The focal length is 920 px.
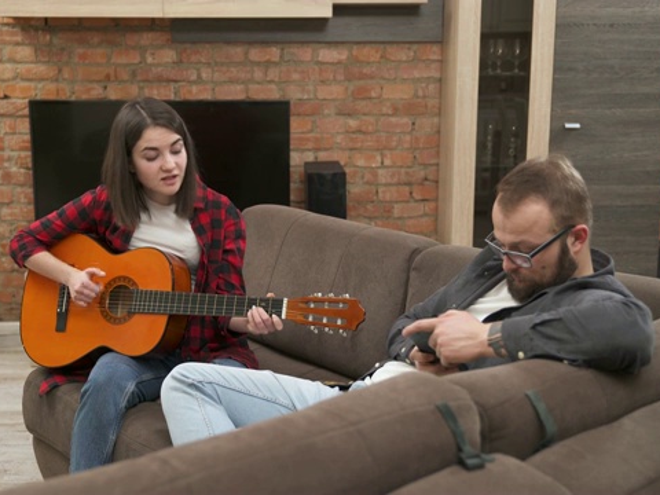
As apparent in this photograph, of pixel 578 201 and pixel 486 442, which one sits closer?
pixel 486 442

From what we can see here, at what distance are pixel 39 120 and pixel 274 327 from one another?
2.43 meters

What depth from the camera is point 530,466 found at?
4.30ft

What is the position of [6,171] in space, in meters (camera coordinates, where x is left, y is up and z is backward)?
(1.57, 0.37, -4.44)

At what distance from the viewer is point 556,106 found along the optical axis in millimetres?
4289

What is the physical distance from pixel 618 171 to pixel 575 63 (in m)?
0.54

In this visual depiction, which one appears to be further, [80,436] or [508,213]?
[80,436]

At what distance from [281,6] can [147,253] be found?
6.73ft

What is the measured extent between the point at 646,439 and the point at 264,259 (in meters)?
1.68

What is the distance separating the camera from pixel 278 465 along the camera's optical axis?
1.11 metres

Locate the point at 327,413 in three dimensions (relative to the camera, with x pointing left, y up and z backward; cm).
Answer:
(0, -22, -124)

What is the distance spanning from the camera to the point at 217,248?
2.51 meters

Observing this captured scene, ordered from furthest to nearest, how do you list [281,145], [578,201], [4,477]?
[281,145], [4,477], [578,201]

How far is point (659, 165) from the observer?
4.39 meters

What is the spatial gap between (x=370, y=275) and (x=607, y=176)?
2158 millimetres

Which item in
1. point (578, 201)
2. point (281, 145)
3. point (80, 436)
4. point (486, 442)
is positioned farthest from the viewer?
point (281, 145)

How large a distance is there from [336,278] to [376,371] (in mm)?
601

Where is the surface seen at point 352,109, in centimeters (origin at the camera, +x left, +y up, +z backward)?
(-11, 68, -453)

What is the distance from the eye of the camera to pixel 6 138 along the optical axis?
442cm

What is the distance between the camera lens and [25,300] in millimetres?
2553

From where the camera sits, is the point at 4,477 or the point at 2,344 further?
the point at 2,344

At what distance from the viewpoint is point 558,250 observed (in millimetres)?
1814

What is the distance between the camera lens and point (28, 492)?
3.30 ft
